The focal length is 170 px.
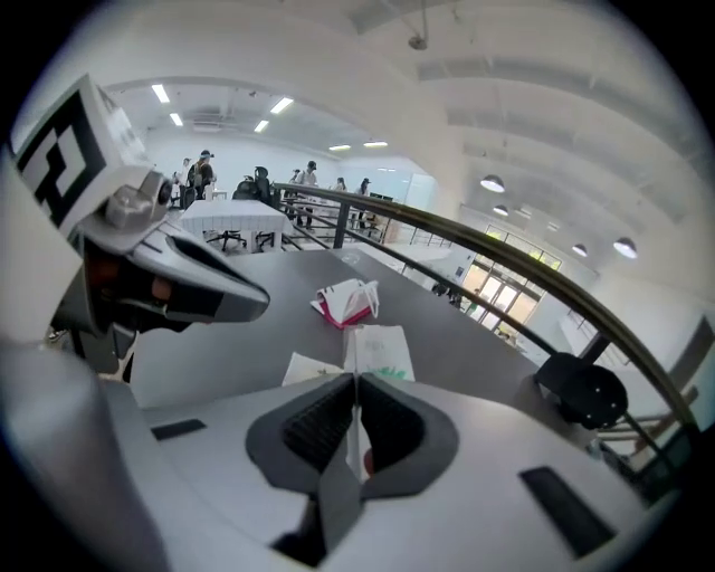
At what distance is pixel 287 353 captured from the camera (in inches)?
10.11

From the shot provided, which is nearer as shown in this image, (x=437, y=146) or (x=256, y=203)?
(x=256, y=203)

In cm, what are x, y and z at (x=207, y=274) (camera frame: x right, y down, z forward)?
(-9.3, -0.8, 8.3)

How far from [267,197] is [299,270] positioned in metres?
2.235

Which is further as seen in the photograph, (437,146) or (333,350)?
(437,146)

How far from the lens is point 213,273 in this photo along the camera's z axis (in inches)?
3.50

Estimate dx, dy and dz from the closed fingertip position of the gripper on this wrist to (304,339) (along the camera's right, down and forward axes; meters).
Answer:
(-0.093, 0.043, 0.187)

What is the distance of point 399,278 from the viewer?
650mm

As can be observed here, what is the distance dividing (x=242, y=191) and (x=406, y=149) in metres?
2.987

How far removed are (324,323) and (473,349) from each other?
1.250 feet

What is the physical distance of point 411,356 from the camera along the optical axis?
317 mm

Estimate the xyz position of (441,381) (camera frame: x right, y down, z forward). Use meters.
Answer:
(0.157, 0.179, 0.276)

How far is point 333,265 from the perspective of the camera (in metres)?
0.603

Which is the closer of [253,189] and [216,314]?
[216,314]

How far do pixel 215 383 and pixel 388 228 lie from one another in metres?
4.115

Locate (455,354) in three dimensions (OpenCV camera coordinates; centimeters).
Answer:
(22.4, 15.8, 34.6)

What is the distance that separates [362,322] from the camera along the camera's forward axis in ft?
1.218

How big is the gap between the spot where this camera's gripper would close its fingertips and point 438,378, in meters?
0.265

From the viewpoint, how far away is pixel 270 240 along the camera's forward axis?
2500 mm

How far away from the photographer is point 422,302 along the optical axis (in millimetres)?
529

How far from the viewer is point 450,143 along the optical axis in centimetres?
318.3

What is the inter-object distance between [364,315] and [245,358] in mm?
261

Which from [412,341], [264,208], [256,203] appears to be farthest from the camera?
[256,203]

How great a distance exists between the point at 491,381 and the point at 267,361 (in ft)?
1.483

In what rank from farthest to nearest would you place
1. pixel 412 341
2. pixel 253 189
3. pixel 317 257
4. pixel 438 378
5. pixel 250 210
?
pixel 253 189, pixel 250 210, pixel 317 257, pixel 412 341, pixel 438 378

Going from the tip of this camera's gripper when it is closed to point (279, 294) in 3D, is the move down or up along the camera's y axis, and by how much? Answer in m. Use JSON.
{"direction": "up", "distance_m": 0.035}

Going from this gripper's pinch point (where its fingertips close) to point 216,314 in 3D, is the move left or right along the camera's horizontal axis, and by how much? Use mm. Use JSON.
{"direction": "left", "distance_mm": 87}
